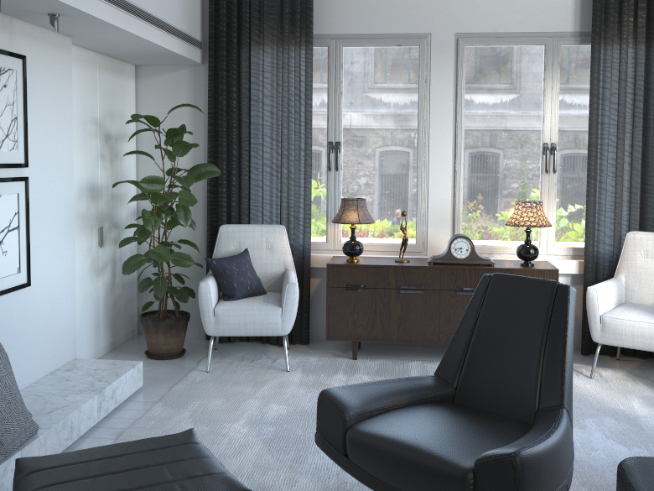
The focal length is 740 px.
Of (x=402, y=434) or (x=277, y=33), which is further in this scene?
(x=277, y=33)

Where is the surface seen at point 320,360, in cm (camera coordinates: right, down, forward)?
(-4, 71, 466)

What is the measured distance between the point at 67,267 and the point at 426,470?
2470mm

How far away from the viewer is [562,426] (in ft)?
7.70

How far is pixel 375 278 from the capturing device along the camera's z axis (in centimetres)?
457

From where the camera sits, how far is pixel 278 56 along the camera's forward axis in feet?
15.9

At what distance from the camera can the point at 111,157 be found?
4.76 metres

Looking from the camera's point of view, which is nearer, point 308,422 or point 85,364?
point 308,422

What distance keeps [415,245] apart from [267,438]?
6.69ft

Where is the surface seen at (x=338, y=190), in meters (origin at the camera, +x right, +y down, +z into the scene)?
(0.08, -0.38, 5.02)

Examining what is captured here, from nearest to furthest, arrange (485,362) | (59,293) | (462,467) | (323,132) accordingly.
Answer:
(462,467), (485,362), (59,293), (323,132)

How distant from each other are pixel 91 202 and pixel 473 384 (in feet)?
8.92

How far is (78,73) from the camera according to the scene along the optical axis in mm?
4262

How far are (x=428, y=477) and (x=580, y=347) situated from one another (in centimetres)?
301

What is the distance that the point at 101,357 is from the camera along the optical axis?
4.73m

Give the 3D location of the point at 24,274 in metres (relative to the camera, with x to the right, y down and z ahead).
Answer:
(-1.43, 0.13, 3.53)

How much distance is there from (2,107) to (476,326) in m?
2.25

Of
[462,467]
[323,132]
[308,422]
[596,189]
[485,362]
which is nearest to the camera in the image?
[462,467]

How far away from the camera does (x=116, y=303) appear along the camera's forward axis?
4.92 m

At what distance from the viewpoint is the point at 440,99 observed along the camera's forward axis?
488cm

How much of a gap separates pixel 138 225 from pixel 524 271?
2.45 m

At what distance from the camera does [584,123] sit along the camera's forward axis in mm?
4808
